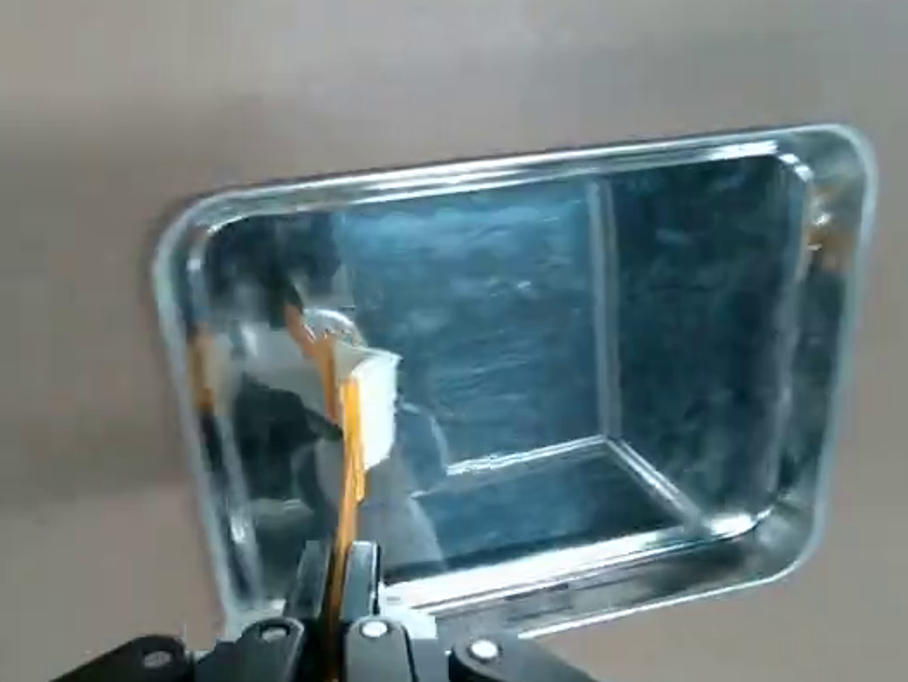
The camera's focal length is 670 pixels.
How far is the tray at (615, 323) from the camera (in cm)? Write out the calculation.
True size ≈ 27.2 cm
Edge pixels: (185, 433), (846, 357)
Size in pixels = √((846 - 185)² + (433 - 357)²) = 665 px
Distance = focal length · true size / size in pixels = 670 · 27.2 / 665 = 27.4 cm
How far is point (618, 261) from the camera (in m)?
0.265
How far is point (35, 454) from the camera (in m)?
0.246
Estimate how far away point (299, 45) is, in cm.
22.0
